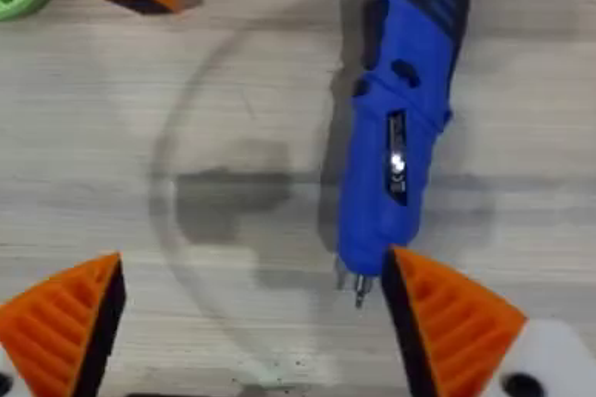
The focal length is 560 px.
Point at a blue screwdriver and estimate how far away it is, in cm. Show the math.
Location: (416, 11)
Edge pixels: (351, 130), (435, 142)
Apparent size = √((435 − 351)² + (142 − 130)²) = 85 px
Actual size ≈ 4.5 cm
Depth = focal length × actual size ÷ apparent size = 560 × 4.5 ÷ 85 = 29.6 cm
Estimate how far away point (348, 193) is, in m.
0.313
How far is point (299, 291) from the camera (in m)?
0.369
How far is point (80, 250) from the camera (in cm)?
36.7
